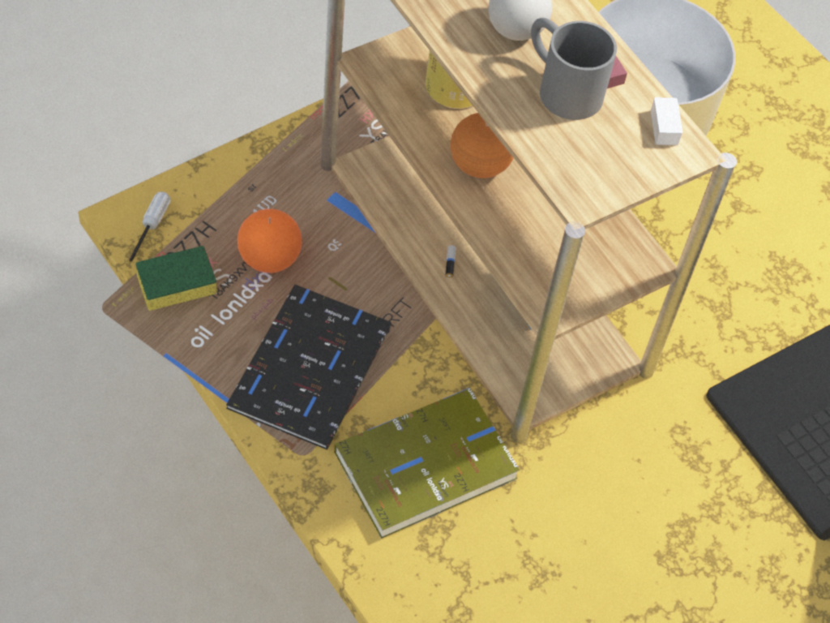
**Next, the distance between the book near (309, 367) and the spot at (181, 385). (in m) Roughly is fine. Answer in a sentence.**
That's roughly 0.7 m.

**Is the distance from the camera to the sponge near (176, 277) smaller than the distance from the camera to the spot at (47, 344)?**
Yes

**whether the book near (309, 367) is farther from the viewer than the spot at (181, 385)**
No

